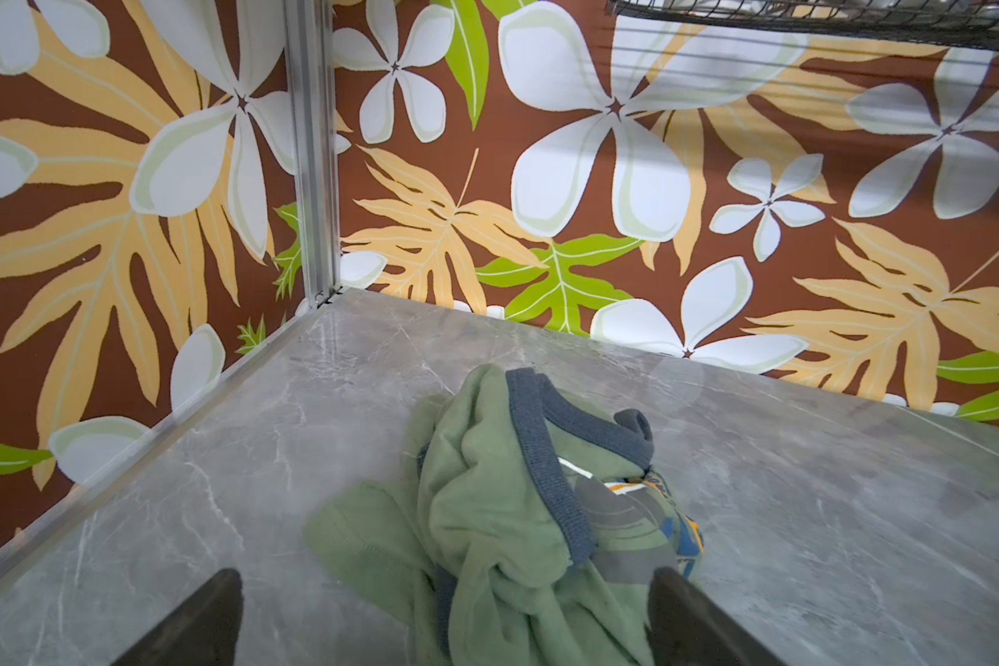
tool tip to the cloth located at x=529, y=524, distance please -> 0.085m
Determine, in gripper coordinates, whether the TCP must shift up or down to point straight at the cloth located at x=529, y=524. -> down
